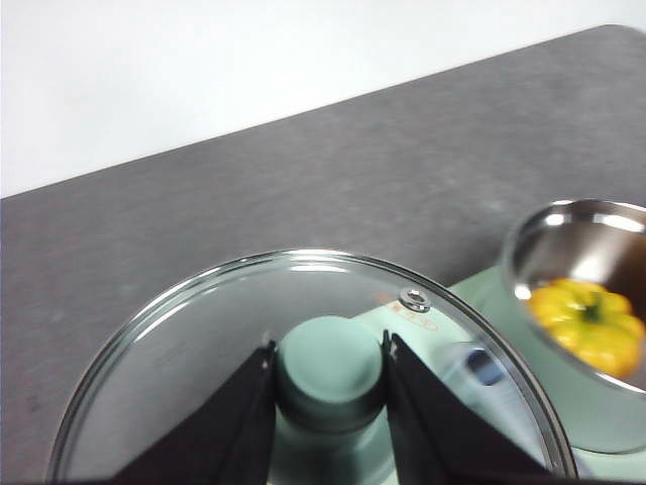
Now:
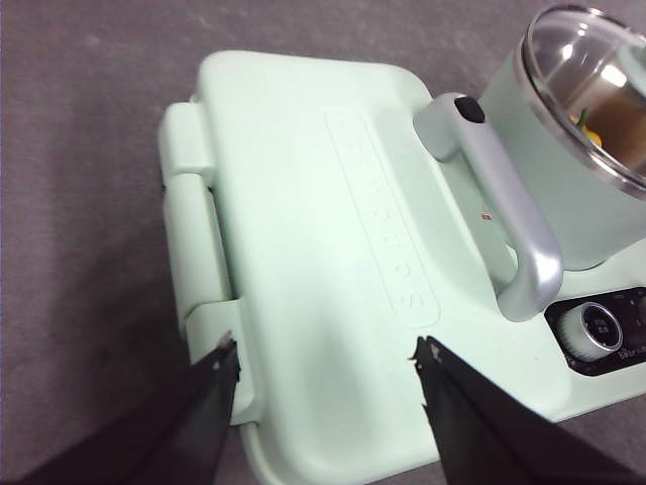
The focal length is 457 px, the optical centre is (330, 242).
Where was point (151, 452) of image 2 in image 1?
on the gripper
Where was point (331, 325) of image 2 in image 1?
out of view
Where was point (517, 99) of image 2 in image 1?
[527, 330]
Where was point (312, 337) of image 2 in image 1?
out of view
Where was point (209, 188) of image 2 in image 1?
out of view
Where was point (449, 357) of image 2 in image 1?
on the gripper
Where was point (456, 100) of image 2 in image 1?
[468, 359]
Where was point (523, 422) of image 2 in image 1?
on the gripper
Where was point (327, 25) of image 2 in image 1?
[323, 224]
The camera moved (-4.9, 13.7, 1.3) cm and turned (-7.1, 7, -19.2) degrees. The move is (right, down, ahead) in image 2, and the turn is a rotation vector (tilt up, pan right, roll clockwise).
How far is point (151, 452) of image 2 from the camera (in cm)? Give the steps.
In image 1: it moves with the camera, so can't triangulate
Estimated depth ≈ 7.5 cm
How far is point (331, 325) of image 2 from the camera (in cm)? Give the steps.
In image 1: out of view, so can't triangulate
Estimated depth ≈ 21.5 cm
